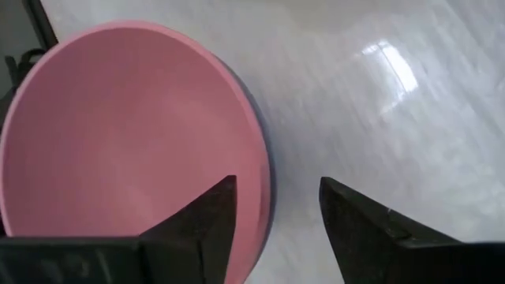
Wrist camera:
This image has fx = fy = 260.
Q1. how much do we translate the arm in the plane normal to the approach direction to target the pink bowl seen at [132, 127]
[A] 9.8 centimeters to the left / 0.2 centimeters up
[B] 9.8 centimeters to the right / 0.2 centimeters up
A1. A

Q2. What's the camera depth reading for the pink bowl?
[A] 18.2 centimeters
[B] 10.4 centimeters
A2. A

